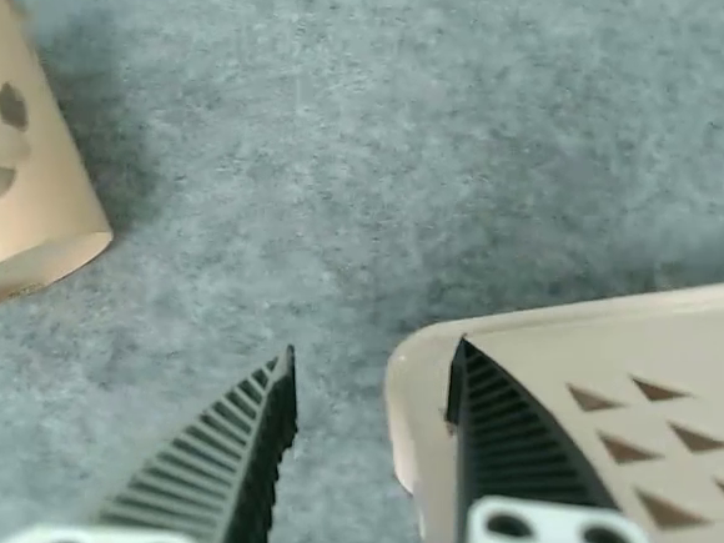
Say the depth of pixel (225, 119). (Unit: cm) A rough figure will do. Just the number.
20
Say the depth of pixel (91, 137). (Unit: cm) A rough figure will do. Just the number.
20
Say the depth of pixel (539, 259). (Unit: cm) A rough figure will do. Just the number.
20
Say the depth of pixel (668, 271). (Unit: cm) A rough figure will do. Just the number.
21
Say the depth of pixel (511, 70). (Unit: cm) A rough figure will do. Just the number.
21
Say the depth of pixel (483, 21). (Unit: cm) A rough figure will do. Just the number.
21
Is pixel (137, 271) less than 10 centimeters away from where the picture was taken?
no
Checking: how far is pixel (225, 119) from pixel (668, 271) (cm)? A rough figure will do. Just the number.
17
